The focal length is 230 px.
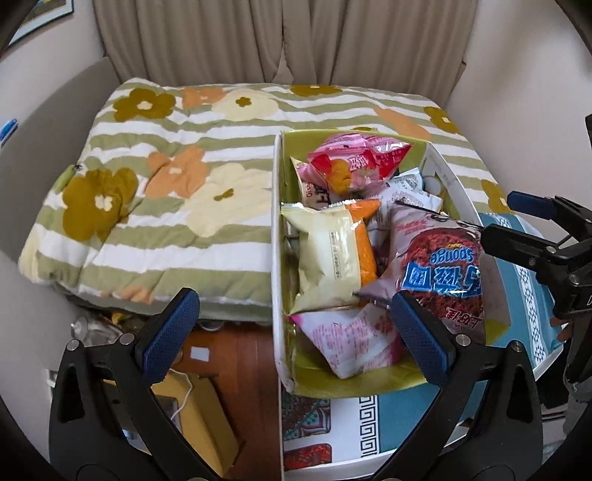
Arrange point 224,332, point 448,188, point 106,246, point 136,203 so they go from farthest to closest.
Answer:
point 224,332, point 136,203, point 106,246, point 448,188

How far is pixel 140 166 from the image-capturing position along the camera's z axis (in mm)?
606

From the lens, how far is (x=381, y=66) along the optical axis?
1072 mm

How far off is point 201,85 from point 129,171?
29.40 inches

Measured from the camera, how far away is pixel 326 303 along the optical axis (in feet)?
0.65

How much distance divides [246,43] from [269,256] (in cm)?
108.6

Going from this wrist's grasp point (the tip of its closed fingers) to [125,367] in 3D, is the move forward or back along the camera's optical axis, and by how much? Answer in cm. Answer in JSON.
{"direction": "back", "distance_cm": 8.2}

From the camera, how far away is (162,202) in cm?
59.5

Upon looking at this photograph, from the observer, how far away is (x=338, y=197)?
0.26 meters

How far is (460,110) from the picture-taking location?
1063 millimetres

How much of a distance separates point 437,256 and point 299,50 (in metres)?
1.23

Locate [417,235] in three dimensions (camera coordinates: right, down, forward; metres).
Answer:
(0.107, 0.005, 0.179)

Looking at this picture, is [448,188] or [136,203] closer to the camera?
[448,188]

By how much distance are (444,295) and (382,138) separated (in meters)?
0.18

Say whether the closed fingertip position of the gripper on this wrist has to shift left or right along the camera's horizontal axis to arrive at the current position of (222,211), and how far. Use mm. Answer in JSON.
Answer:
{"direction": "left", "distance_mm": 195}

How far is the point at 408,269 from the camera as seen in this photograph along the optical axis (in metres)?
0.17

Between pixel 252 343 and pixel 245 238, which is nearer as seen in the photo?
pixel 245 238

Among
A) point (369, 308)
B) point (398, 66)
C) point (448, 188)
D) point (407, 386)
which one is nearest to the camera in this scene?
point (407, 386)

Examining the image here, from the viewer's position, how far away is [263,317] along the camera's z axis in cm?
60.7

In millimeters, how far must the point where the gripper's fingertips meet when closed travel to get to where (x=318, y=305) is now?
79

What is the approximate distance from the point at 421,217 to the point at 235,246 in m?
0.43

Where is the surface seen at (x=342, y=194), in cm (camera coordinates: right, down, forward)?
(5.3, -4.0, 25.0)

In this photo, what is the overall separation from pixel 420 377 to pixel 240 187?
0.62m

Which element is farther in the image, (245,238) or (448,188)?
(245,238)

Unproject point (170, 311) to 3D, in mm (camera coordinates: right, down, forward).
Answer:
(-54, 35, 82)

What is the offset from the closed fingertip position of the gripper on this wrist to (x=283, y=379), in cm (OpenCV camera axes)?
(-0.9, 7.5, 1.0)

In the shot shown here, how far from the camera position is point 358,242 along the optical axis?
0.663 feet
